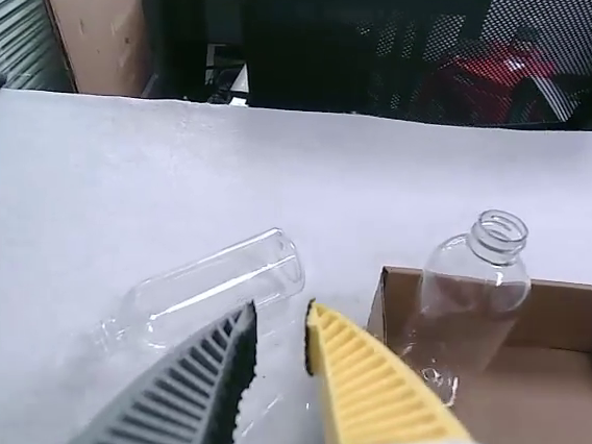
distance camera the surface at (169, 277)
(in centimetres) ~28.7 centimetres
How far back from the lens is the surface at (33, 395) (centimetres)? ~22.8 centimetres
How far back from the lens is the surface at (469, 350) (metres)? ~0.211 metres
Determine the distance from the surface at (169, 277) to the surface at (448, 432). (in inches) ~8.9 inches
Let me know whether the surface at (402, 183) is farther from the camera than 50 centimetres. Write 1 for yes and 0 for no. 0
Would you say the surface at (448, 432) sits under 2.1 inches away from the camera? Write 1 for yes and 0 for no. 0
